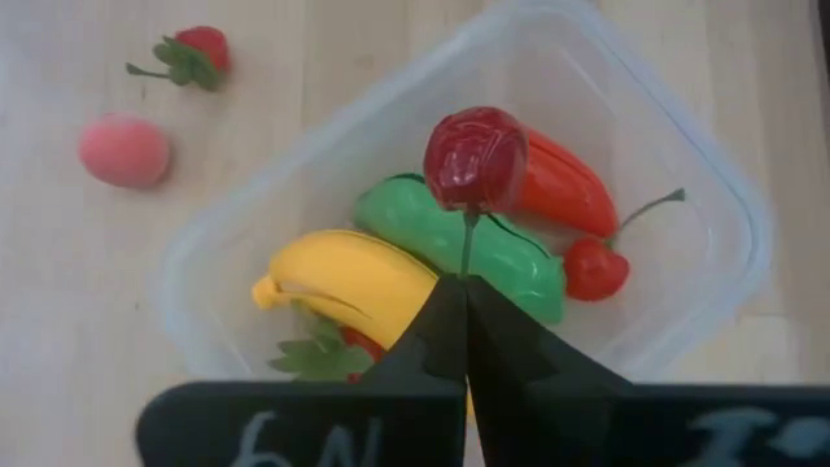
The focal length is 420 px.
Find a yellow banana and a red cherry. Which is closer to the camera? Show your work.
Yellow banana: pixel (341, 271), depth: about 14.6 cm
Red cherry: pixel (476, 148), depth: about 8.9 cm
Compare the depths: 8.9 < 14.6
Closer: red cherry
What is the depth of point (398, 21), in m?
0.20
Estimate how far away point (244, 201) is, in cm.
18.4
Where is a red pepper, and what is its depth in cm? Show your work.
Pixel: (563, 196)
Edges: (557, 222), (577, 159)
Size in pixels = sqrt((577 - 557)^2 + (222 - 159)^2) = 66 px
True size: about 2.6 cm
Distance from the camera = focal length * true size / size in pixels = 420 * 2.6 / 66 = 16.5 cm
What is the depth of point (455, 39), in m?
0.19
